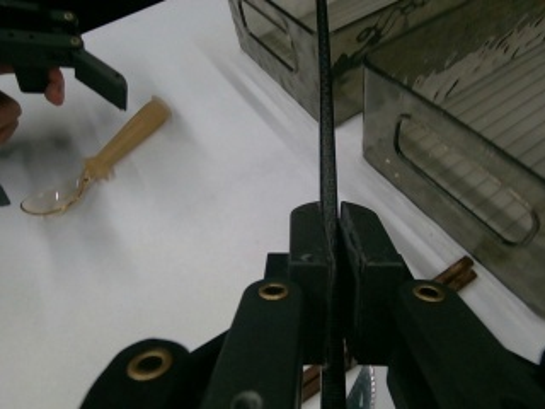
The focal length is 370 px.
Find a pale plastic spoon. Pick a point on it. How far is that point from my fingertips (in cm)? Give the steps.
Where the fingertips would meet: at (321, 226), depth ≈ 11.2 cm
Pale plastic spoon: at (92, 167), depth ≈ 27.4 cm
Forward = object depth - fingertip depth = 27.4 - 11.2 = 16.2 cm
Right of the fingertips ≈ -15.7 cm
Down from the fingertips ≈ -3.4 cm
Total distance = √(forward² + right² + down²) = √(16.2² + (-15.7)² + (-3.4)²) = 22.8 cm
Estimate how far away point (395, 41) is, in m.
0.21
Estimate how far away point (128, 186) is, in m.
0.27
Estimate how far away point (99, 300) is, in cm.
22.3
